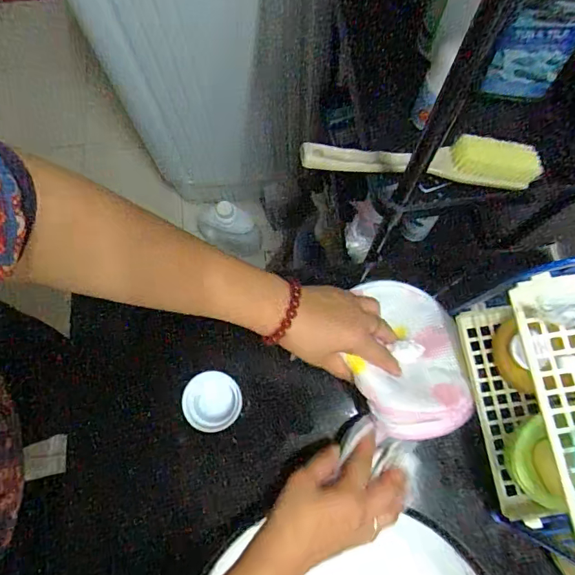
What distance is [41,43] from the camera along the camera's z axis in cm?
78.7

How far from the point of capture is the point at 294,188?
989mm

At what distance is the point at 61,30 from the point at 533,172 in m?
0.784

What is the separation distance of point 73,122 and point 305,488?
36.72 inches

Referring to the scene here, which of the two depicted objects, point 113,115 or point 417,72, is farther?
point 113,115

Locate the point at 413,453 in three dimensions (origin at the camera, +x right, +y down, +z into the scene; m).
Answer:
(0.125, 0.164, 0.440)

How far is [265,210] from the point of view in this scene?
3.426 feet

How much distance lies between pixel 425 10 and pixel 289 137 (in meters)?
0.349

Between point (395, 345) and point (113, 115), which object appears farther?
point (113, 115)

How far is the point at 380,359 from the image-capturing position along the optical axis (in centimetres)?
44.5

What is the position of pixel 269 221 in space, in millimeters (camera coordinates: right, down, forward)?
(-42, -155, 1048)

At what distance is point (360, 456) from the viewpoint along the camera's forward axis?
1.393 ft

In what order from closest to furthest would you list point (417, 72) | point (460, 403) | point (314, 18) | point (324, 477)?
point (324, 477) < point (460, 403) < point (314, 18) < point (417, 72)

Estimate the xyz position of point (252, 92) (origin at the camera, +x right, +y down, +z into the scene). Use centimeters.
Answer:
(-7.0, -38.8, 88.2)

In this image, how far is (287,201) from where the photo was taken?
3.325 feet

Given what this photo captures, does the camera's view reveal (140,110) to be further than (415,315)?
Yes

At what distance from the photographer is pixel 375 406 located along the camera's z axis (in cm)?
42.7

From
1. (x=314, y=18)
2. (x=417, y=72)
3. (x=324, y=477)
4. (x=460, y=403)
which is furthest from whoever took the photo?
(x=417, y=72)

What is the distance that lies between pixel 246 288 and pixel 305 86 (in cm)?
60.8

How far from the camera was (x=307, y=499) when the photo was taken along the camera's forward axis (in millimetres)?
383

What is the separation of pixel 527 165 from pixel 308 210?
0.631 m

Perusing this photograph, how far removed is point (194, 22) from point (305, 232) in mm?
469

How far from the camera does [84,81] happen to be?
2.897 ft
